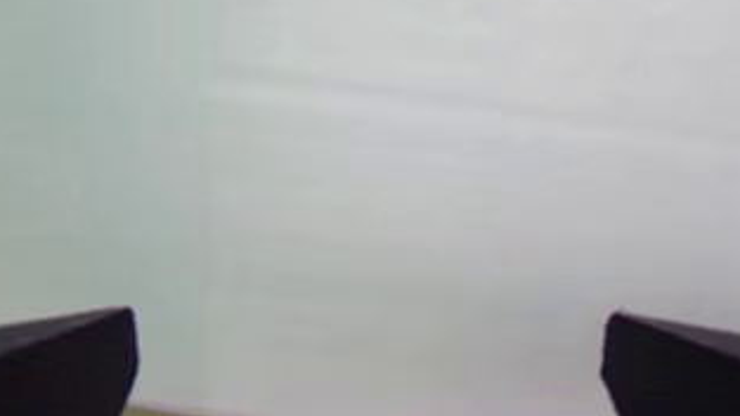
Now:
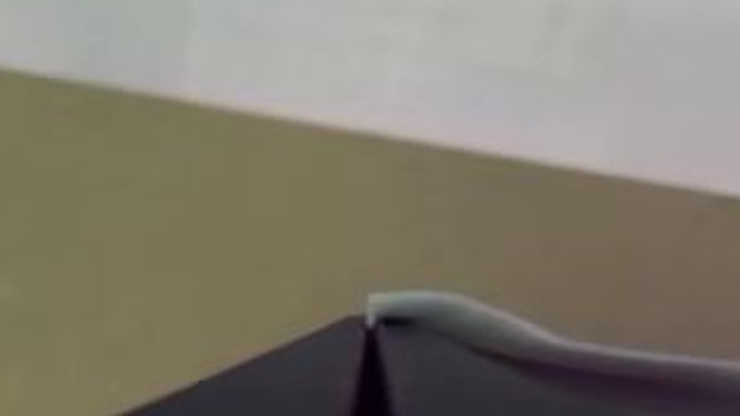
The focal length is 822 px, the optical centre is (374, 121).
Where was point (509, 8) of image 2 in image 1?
[500, 329]
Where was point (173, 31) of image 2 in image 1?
[195, 362]
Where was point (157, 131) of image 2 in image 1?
out of view
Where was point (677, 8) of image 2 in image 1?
[657, 309]
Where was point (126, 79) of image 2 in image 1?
[156, 397]
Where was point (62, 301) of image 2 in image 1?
out of view
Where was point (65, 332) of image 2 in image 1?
out of view
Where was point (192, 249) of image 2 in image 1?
out of view
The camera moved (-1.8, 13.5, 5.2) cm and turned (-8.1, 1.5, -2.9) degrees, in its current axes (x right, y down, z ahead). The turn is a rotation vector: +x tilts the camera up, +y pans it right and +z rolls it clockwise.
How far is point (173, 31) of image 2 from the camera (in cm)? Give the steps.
Same point in image 1: (195, 362)
Lens distortion: too large to triangulate
Depth by eye ≈ 48.7 cm
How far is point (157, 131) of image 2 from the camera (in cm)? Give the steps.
Same point in image 1: out of view, so can't triangulate
Depth by eye ≈ 46.6 cm
